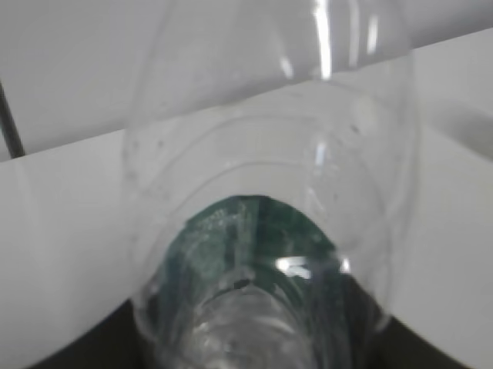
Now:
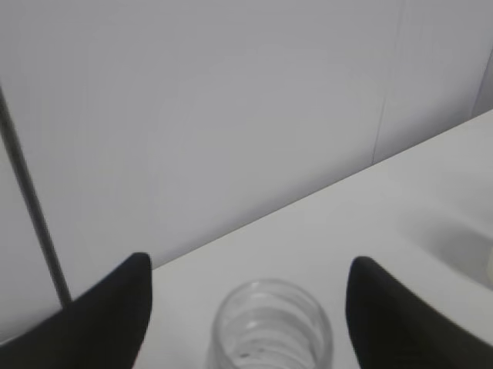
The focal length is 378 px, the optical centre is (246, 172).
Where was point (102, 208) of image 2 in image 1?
[62, 25]
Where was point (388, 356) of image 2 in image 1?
on the gripper
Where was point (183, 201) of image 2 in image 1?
[169, 45]
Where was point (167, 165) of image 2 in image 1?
out of view
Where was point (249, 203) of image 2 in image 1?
[248, 71]
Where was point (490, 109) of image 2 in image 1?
out of view
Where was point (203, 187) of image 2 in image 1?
[195, 32]
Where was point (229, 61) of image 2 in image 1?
out of view
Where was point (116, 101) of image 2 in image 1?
out of view
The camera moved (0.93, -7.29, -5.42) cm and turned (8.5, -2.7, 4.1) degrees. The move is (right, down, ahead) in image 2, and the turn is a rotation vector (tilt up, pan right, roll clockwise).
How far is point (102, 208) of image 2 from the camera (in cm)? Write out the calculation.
Match in image 1: (62, 25)
Lens distortion: small
With the camera's turn undone = (62, 25) rotated by (-8.5, 2.7, -4.1) degrees = (83, 101)
Parallax in y = 101 − 208 = -107 px
Pixels from centre = 101 − 172 = -71 px
Depth = (focal length × move down − pixels from centre × move ahead) ÷ parallax = (378 × (-7.29) − (-71) × (-5.42)) ÷ (-107) = (-2755.62 − 384.82) ÷ (-107) = -3140.44 ÷ (-107) = 29.3 cm
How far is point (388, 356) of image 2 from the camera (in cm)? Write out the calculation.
Match in image 1: it moves with the camera, so can't triangulate
Depth by eye ≈ 9.1 cm
